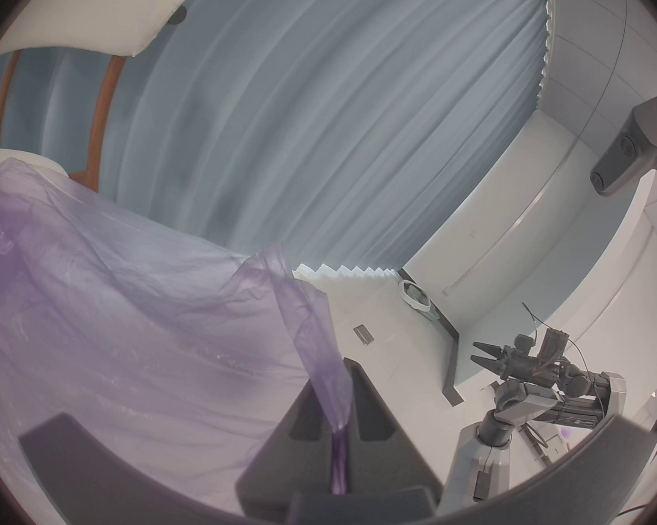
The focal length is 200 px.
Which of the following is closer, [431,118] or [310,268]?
[431,118]

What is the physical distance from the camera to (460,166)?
119.5 centimetres

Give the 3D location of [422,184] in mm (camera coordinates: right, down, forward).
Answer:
(594, -497, 1140)

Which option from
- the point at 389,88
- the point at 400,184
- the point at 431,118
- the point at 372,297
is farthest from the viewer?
the point at 372,297

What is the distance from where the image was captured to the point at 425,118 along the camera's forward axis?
0.727m

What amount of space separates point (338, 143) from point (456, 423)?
1.606 m

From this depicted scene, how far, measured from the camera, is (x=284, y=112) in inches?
18.03

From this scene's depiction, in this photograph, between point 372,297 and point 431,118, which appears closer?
point 431,118

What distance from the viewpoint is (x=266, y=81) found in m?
0.373

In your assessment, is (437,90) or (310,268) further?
(310,268)

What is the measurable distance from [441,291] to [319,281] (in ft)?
4.977

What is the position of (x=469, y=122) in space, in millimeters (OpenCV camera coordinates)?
(848, -849, 877)

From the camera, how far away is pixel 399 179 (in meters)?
0.989

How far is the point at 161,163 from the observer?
1.258 ft

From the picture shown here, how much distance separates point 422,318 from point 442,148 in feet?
4.691

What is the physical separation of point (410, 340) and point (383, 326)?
0.894 feet

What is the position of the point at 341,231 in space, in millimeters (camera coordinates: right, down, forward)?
(72, -168, 1079)

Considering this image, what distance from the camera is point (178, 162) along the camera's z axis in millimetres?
388

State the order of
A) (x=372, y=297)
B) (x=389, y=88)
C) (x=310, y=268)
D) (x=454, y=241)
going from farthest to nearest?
1. (x=454, y=241)
2. (x=372, y=297)
3. (x=310, y=268)
4. (x=389, y=88)

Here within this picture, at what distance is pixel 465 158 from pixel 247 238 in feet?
4.975

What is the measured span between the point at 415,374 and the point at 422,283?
4.132ft

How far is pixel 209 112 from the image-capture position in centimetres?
33.5

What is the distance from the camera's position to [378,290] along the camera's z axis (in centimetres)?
160.8
